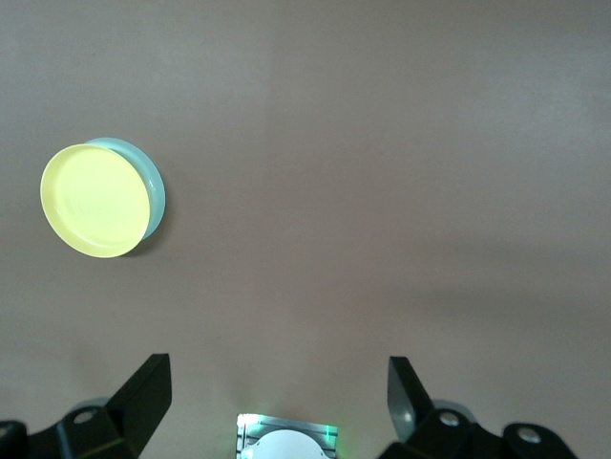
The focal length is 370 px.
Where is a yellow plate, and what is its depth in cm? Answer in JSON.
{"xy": [95, 199], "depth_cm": 60.8}
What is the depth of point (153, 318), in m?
0.67
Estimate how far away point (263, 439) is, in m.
0.70
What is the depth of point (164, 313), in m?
0.66
